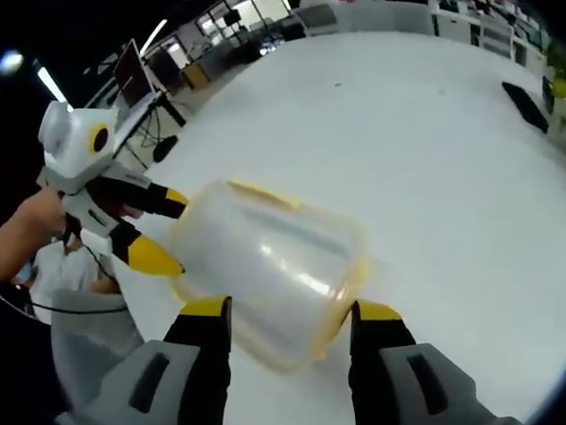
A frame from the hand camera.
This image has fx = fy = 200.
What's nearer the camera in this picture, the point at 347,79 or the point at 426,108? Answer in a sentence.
Checking the point at 347,79 against the point at 426,108, the one with less depth is the point at 426,108.
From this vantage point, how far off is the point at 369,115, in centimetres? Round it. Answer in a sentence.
In camera coordinates, the point at 369,115 has a depth of 26 cm.
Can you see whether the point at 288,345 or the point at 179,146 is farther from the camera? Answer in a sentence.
Looking at the point at 288,345 and the point at 179,146, the one further back is the point at 179,146.
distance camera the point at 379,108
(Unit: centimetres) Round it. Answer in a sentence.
From where the picture was taken, the point at 379,108 is about 26 cm away.
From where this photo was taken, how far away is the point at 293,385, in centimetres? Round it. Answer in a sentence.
In this image, the depth of the point at 293,385 is roughly 14 cm.
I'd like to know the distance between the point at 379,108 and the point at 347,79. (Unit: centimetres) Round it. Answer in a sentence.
Measured point to point, the point at 379,108 and the point at 347,79 are 14 cm apart.
